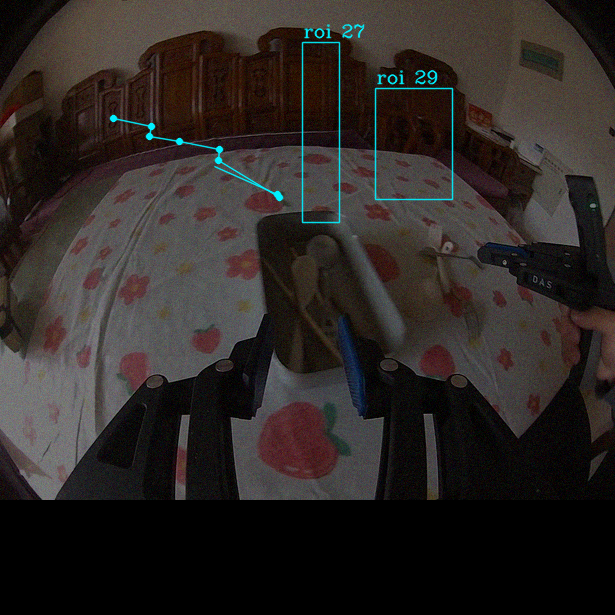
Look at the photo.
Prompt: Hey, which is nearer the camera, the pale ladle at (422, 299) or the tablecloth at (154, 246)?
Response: The pale ladle

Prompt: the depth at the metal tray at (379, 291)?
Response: 24.3 centimetres

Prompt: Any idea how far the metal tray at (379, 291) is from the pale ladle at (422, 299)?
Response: 7.7 centimetres

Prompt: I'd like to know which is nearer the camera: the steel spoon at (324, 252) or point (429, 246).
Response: The steel spoon at (324, 252)

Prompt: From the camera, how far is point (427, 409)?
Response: 5.8 centimetres

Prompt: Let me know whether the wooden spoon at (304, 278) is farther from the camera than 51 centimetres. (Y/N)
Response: N

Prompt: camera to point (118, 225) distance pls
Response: 36.8 centimetres

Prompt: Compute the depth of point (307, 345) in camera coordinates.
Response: 24.0 centimetres

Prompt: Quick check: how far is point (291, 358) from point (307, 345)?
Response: 2.5 centimetres

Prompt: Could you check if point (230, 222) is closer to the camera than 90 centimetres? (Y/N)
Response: Y

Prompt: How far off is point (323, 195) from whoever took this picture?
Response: 45.5 centimetres

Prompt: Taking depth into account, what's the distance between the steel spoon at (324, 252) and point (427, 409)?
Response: 26.5 centimetres

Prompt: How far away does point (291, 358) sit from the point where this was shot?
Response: 22.3 centimetres

